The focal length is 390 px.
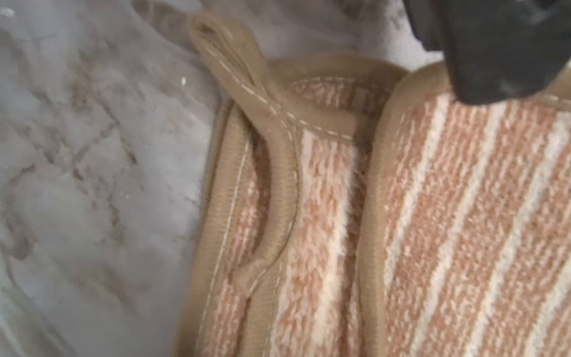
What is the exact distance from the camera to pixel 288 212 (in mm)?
110

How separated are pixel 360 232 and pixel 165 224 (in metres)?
0.061

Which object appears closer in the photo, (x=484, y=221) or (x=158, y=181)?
(x=484, y=221)

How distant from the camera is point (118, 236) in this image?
0.428 ft

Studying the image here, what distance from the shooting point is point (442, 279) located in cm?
10.4

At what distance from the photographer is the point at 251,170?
0.382ft

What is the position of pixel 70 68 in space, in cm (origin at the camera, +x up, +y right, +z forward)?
(3.1, -6.5, 13.1)

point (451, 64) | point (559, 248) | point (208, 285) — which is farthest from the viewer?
point (208, 285)

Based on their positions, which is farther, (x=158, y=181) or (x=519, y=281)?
(x=158, y=181)

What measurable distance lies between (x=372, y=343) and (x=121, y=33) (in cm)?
11.3

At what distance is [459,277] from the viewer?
10.2 cm

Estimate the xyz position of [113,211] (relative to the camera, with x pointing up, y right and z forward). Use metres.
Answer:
(-0.010, -0.053, 0.130)

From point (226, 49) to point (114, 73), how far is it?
40 mm

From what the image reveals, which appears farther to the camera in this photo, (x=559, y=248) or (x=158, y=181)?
(x=158, y=181)

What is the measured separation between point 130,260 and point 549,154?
12.6 cm

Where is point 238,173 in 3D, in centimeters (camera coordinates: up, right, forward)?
(0.1, -1.3, 11.7)

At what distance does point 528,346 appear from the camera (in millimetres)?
99

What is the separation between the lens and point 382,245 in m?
0.106

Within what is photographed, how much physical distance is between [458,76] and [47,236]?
130 mm

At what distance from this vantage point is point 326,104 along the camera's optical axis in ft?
0.361

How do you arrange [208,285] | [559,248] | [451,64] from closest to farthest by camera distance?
[451,64] → [559,248] → [208,285]

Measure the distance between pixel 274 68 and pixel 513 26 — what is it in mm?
67

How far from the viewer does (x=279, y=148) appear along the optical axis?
109 millimetres
